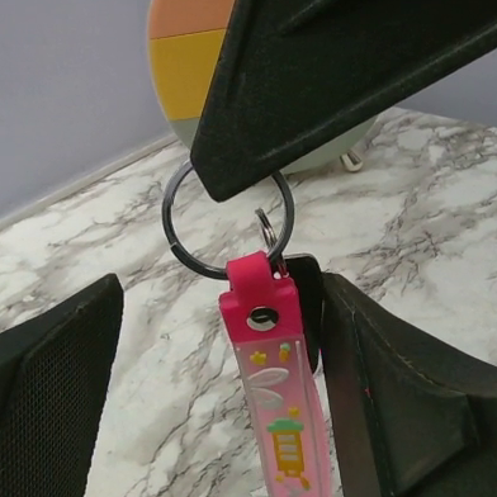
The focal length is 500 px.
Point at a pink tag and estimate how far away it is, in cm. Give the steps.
Location: (259, 306)
Opposite edges: (246, 395), (313, 377)
Size in pixels = √((313 − 246)² + (395 − 377)²) = 69 px
Real size ≈ 1.7 cm
Depth = focal length × real size ÷ size in pixels = 500 × 1.7 ÷ 69 = 12.3 cm
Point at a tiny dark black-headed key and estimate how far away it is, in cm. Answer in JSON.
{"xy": [302, 266], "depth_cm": 12.6}
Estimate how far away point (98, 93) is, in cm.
63.9
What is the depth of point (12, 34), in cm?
54.7
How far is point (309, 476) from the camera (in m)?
0.128
